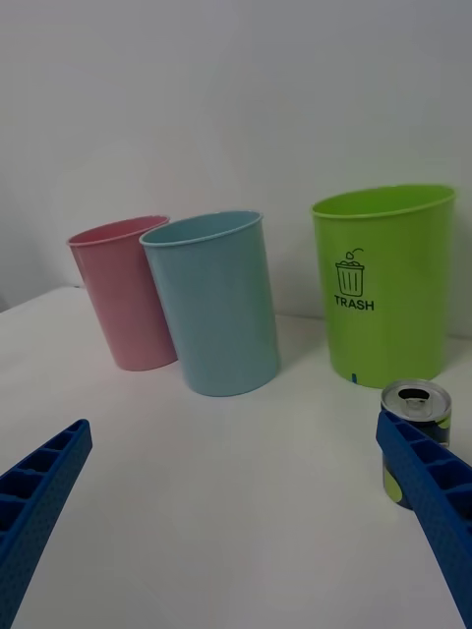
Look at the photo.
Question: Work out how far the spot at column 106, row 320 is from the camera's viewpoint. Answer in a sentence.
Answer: The spot at column 106, row 320 sits 61.0 cm from the camera.

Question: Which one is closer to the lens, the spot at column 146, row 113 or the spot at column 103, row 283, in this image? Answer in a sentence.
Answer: Between the spot at column 146, row 113 and the spot at column 103, row 283, the one closer to the camera is the spot at column 103, row 283.

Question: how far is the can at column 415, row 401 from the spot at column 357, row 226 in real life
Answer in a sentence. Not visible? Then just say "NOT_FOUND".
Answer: Going straight from the spot at column 357, row 226 to the can at column 415, row 401 covers 18.8 cm.

